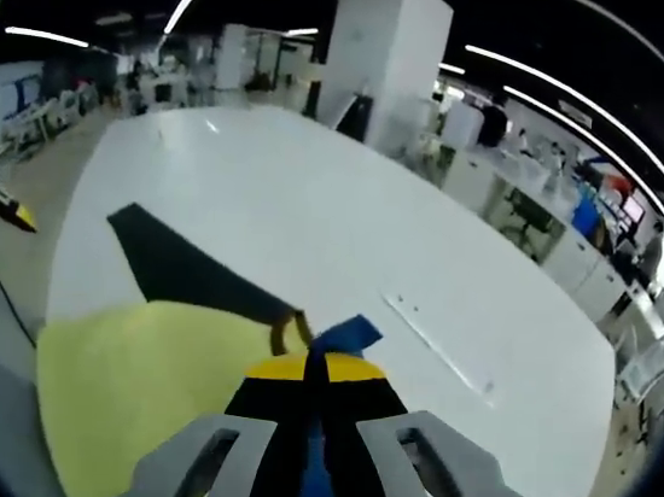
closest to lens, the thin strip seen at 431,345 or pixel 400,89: The thin strip seen at 431,345.
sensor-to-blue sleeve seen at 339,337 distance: 5.0 inches.
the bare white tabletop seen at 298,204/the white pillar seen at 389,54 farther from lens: The white pillar.
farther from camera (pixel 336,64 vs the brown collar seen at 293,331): Pixel 336,64.
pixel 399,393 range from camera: 11.8 inches.
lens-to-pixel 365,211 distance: 25.6 inches.
